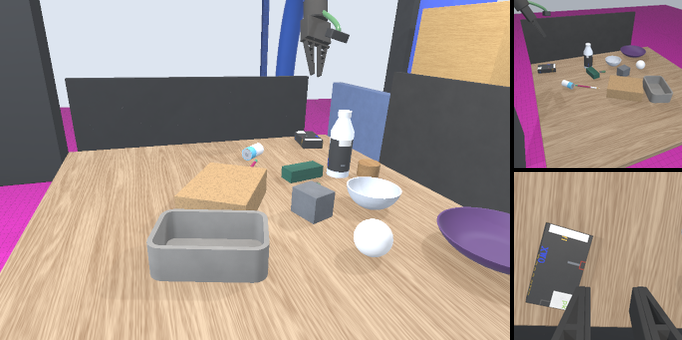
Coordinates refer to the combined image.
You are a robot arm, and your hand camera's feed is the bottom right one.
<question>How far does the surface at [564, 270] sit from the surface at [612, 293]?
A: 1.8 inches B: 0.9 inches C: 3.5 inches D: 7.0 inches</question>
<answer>C: 3.5 inches</answer>
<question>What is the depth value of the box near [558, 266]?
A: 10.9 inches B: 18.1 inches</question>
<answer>A: 10.9 inches</answer>
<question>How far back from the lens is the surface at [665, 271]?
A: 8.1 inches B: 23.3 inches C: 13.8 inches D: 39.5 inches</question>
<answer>C: 13.8 inches</answer>
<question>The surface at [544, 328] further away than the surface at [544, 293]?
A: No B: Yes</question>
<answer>B: Yes</answer>
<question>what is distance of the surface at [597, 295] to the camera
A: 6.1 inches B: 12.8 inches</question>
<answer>B: 12.8 inches</answer>
